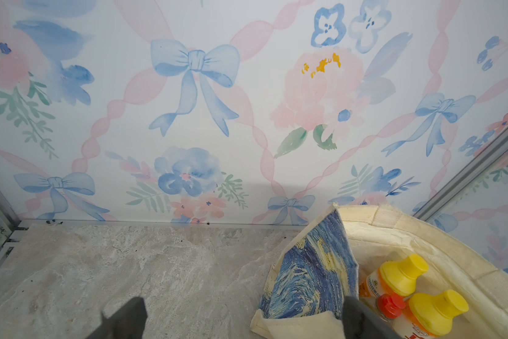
Would the bottle at (425,320) be to the right of the fingers in this picture?
A: Yes
B: No
Answer: A
Hey, how would you shift the bottle at (425,320) so it ends up where the red cap at (390,302) is? Use the camera's left/right, up/down and forward/back.
A: 0.050 metres right, 0.024 metres up, 0.002 metres forward
B: 0.050 metres right, 0.024 metres down, 0.002 metres forward
C: 0.050 metres left, 0.024 metres up, 0.002 metres forward
D: 0.050 metres left, 0.024 metres down, 0.002 metres forward
Answer: C
